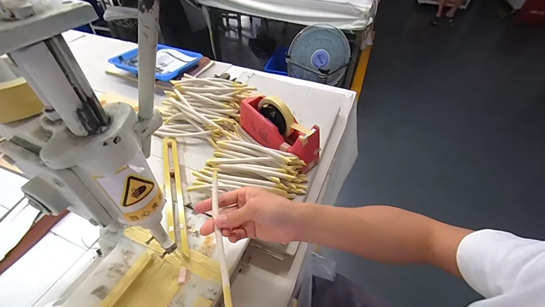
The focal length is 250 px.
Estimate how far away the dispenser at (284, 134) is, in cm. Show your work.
Edge pixels: (241, 102), (319, 157)
Real span ≈ 21.5 cm
Span in pixels = √((319 − 241)² + (157 − 102)²) = 95 px
Depth = focal length × real span ÷ span in pixels = 250 × 21.5 ÷ 95 = 56.6 cm
